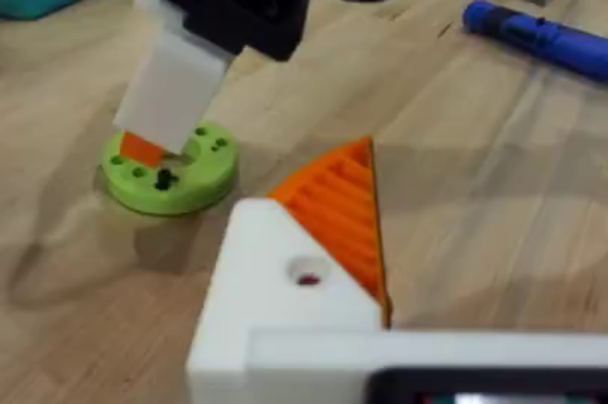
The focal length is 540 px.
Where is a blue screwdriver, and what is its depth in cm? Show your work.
Pixel: (581, 51)
Edge pixels: (552, 62), (565, 25)
Size in the image = √((565 − 552)² + (62 − 25)²) = 39 px
Real size ≈ 4.4 cm
Distance = focal length × real size / size in the image = 540 × 4.4 / 39 = 60.9 cm
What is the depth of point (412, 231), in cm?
38.9
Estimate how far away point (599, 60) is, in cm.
60.2
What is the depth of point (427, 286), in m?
0.35
